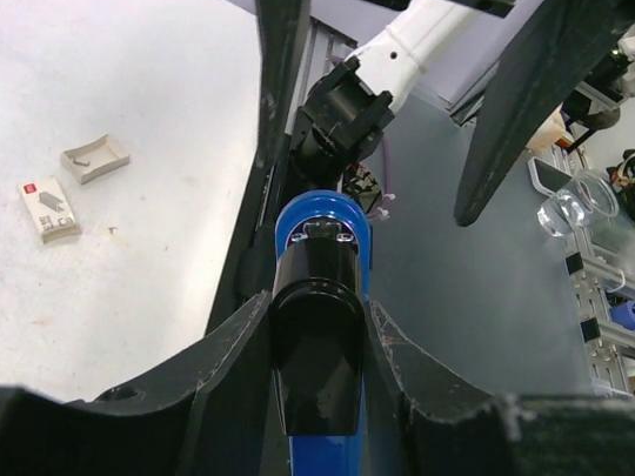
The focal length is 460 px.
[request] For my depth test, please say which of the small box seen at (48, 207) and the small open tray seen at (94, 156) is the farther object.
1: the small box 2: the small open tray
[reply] 2
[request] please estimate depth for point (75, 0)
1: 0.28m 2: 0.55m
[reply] 2
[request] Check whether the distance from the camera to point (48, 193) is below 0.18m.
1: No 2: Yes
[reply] 1
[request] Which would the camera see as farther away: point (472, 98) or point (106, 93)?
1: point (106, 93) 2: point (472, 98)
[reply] 2
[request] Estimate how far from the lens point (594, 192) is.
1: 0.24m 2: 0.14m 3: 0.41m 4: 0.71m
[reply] 4
